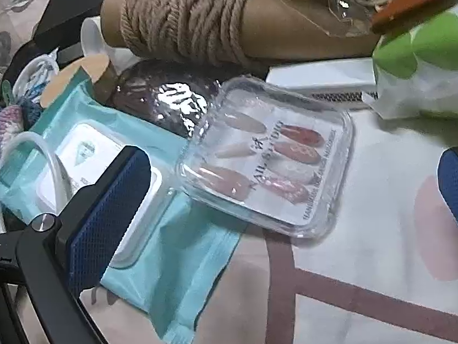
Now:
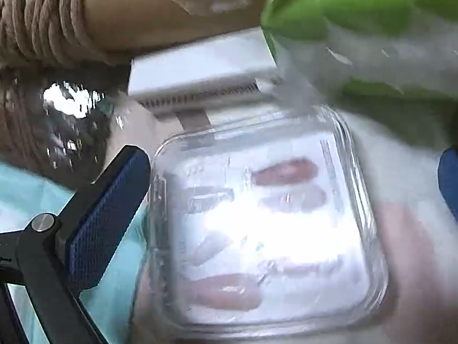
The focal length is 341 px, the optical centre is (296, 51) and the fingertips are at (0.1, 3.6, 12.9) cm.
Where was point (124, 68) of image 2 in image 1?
[257, 73]
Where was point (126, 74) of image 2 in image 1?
[262, 76]
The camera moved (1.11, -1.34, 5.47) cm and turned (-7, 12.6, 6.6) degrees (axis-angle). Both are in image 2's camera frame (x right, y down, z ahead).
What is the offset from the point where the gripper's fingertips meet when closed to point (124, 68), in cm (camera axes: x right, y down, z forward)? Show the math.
Match in image 1: (257, 73)
Lens distortion: too large to triangulate
Depth ≈ 13.7 cm
Right of the camera ≈ -7.6 cm
Down from the camera ≈ 0.7 cm
From the fingertips = (right, down, depth) - fingertips = (-7.6, 0.7, 13.7) - (0.1, 3.6, 12.9) = (-7.7, -2.9, 0.8) cm
Between the fingers? no
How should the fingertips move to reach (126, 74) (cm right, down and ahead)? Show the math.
Match in image 1: (262, 76)
Lens distortion: too large to triangulate
Depth ≈ 13.8 cm
Right of the camera ≈ -7.6 cm
Down from the camera ≈ 1.0 cm
From the fingertips = (right, down, depth) - fingertips = (-7.6, 1.0, 13.8) - (0.1, 3.6, 12.9) = (-7.7, -2.6, 0.9) cm
Between the fingers? no
